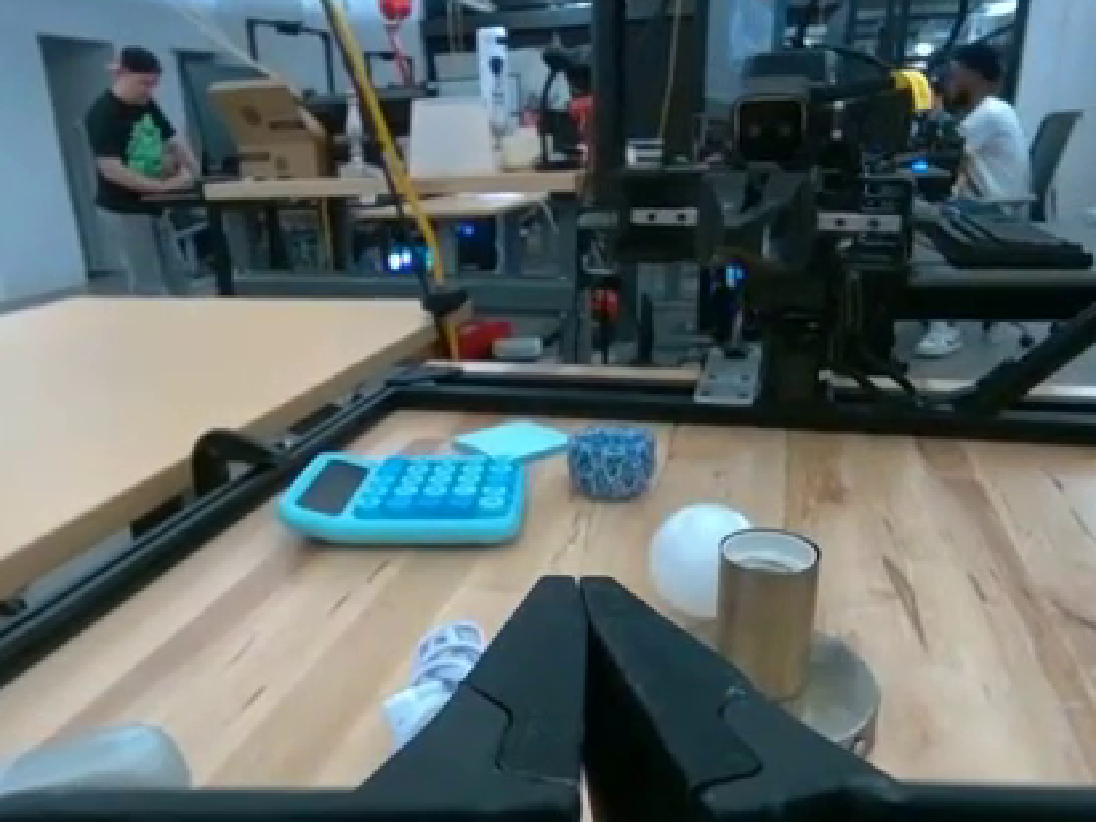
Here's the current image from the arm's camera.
Query: In the real world, how wide is the small blue tape roll (meters)?
Result: 0.057 meters
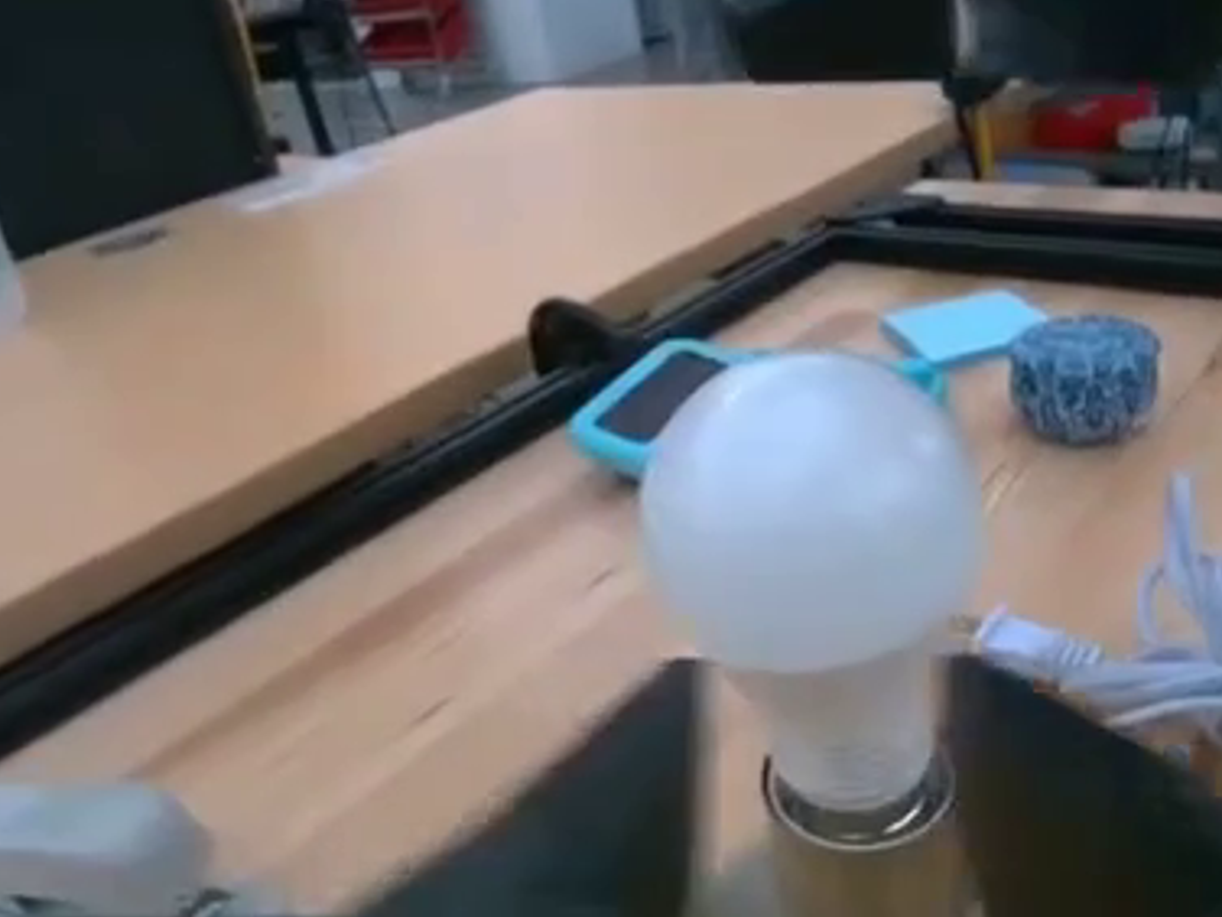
Query: In the real world, how wide is the bulb (meters)?
Result: 0.047 meters
